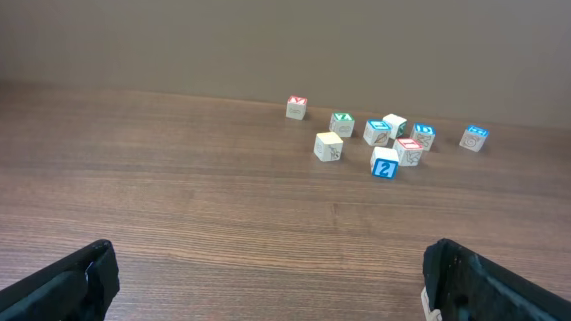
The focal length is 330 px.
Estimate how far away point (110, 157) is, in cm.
41.4
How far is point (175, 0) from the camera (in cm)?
53.9
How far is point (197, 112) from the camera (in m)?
0.554
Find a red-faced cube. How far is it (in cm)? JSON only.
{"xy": [408, 147], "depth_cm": 46.1}
